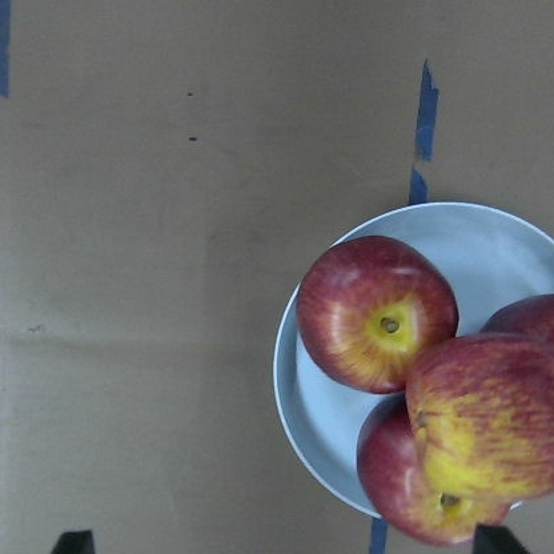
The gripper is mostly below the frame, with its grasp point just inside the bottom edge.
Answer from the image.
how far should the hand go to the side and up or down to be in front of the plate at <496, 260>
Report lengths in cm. right: 13.4, then up: 7.4
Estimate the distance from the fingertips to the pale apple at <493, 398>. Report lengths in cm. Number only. 12.4
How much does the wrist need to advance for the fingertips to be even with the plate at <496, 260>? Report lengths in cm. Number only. 19.4
